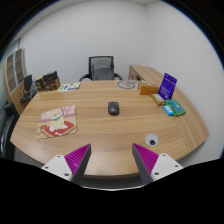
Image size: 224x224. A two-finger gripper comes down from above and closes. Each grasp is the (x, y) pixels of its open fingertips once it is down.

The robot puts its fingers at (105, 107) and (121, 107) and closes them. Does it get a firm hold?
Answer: Yes

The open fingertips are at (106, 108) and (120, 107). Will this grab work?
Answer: Yes

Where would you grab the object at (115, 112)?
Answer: [[106, 108], [120, 108]]

